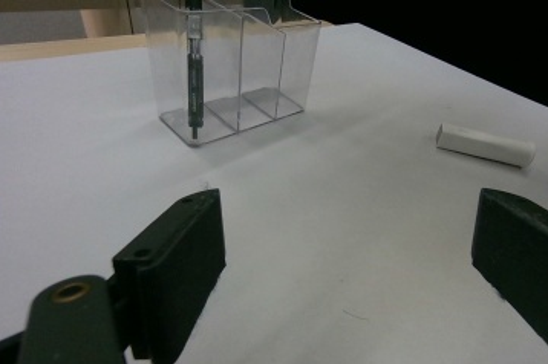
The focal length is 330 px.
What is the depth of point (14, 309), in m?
0.149
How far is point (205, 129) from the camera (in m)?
0.258
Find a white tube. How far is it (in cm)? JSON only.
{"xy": [466, 141], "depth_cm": 31.8}
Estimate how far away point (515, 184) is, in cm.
30.7
